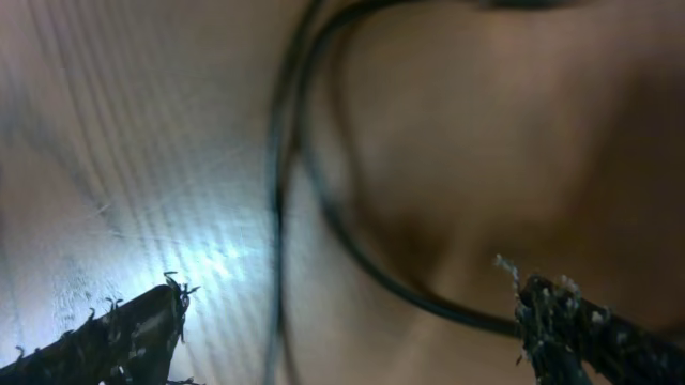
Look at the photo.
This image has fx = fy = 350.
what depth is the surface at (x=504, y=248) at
Approx. 5.6in
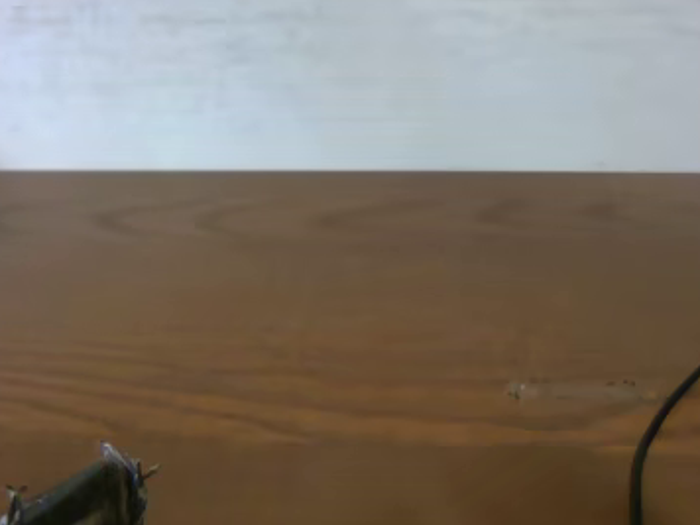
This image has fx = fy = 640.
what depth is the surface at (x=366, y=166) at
Approx. 24.6in
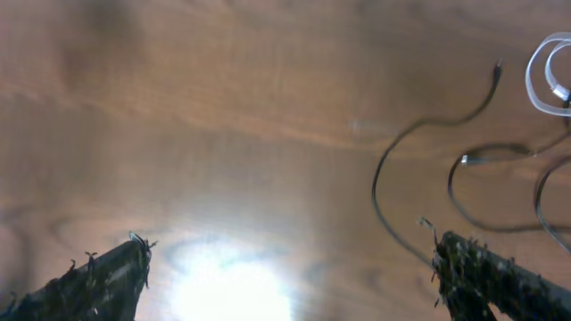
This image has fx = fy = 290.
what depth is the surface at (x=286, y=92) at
Approx. 19.7in
